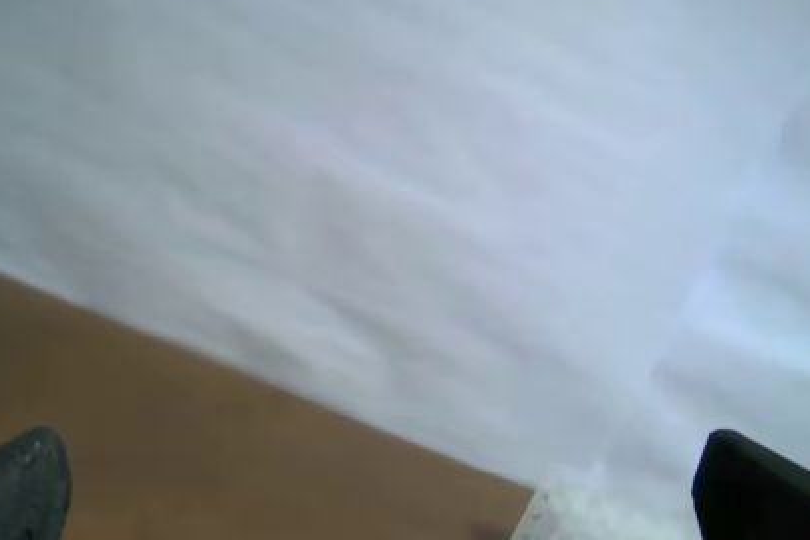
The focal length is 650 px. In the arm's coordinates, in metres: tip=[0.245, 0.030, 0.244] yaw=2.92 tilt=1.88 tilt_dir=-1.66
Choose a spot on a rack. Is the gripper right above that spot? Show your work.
Rack: at (586, 531)
Going straight down, the gripper lands: below the image
Error right in the image ≈ 0.206 m
Error up in the image ≈ 0.349 m
Image right, in the arm's axes = (cos(yaw), sin(yaw)) = (cos(2.92), sin(2.92)) = (-0.976, 0.220)
Image up, in the arm's axes = (-sin(yaw), cos(yaw)) = (-0.220, -0.976)
Move = error right · image right + error up · image up = 0.206 · (-0.976, 0.220) + 0.349 · (-0.220, -0.976) = (-0.278, -0.295) m
New position = tip + move = (0.245, 0.030) + (-0.278, -0.295) = (-0.033, -0.265) m
Length of the move = √((-0.278)² + (-0.295)²) = 0.405 m
Lined up (within 0.02 m)? 0.405 ≥ 0.02, so no
